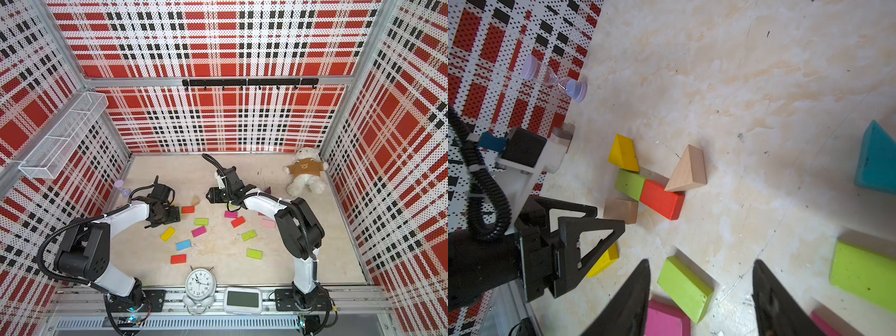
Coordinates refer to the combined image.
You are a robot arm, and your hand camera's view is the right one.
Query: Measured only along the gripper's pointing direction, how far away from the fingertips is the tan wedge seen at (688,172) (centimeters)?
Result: 11.4 centimeters.
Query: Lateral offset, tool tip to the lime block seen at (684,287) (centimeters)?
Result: Left: 1.5 centimeters.
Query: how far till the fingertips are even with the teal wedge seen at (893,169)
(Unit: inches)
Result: 1.7 inches.
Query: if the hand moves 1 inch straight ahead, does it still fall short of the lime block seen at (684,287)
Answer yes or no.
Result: Yes.
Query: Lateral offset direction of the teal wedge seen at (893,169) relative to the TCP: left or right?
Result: Right.
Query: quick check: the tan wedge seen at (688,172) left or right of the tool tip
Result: Left.
